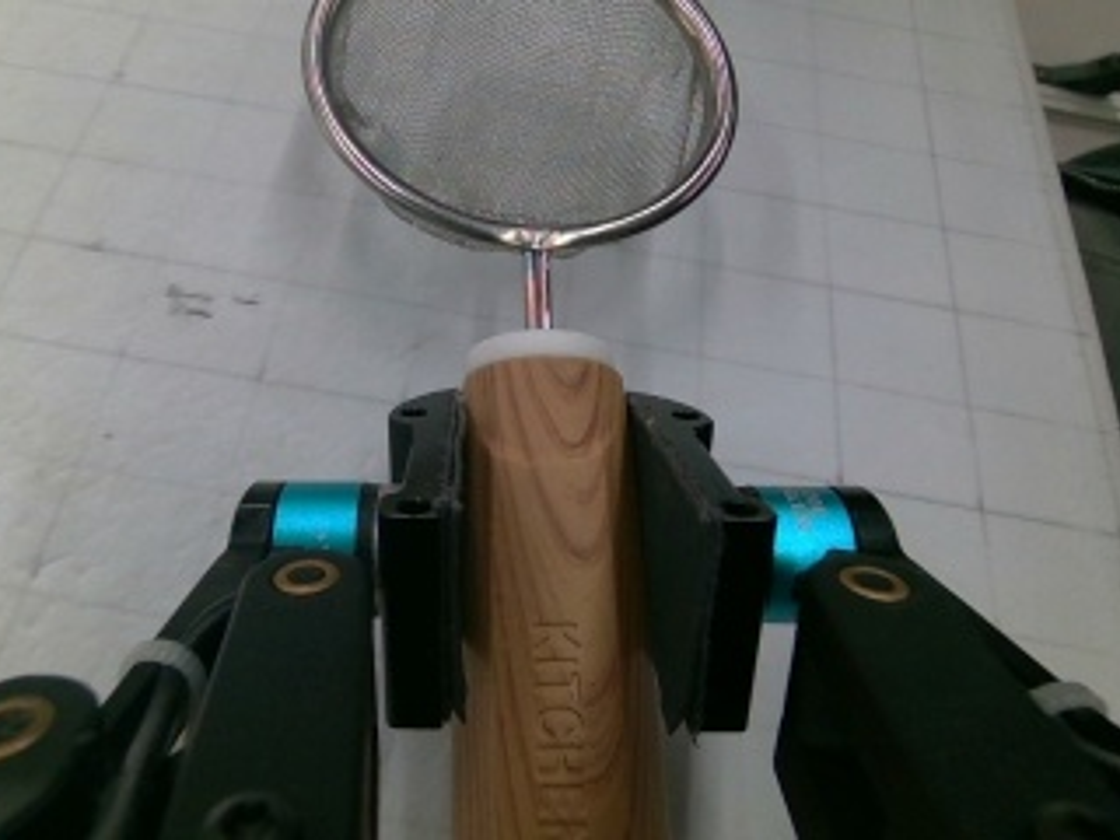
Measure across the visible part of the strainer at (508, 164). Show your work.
Physical size: about 5.0 cm
Opposite edges: (348, 164), (719, 164)
Size in the image = 719 - 348 = 371 px
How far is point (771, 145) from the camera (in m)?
0.154
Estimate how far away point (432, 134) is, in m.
0.111
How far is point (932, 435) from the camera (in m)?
0.128
